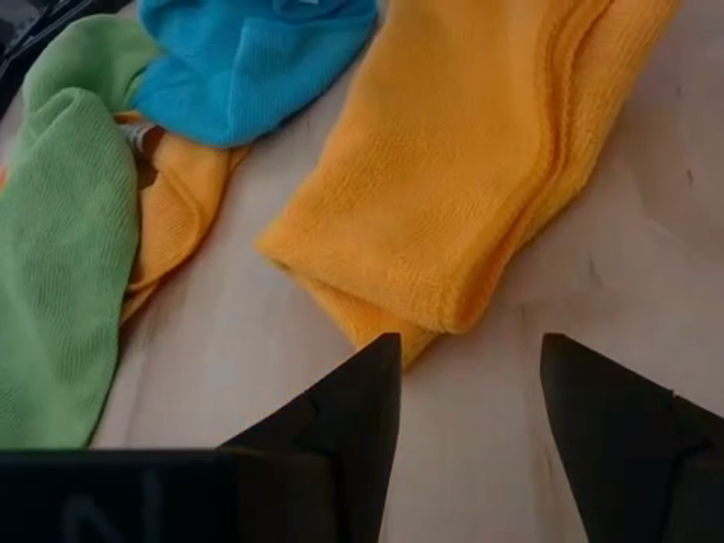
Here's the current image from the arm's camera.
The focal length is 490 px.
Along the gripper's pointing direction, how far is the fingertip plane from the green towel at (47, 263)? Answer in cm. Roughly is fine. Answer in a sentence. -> Along where the gripper points, the separation between its tips and the green towel at (47, 263) is 13 cm.
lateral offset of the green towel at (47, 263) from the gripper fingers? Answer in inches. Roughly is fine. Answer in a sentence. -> For the fingers to line up with the green towel at (47, 263), the hand should shift 8 in left.
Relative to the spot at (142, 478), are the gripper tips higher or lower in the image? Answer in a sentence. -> In the image, the gripper tips appear higher than the spot at (142, 478).
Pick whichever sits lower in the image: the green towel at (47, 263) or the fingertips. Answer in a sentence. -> In the image, the fingertips appear lower than the green towel at (47, 263).
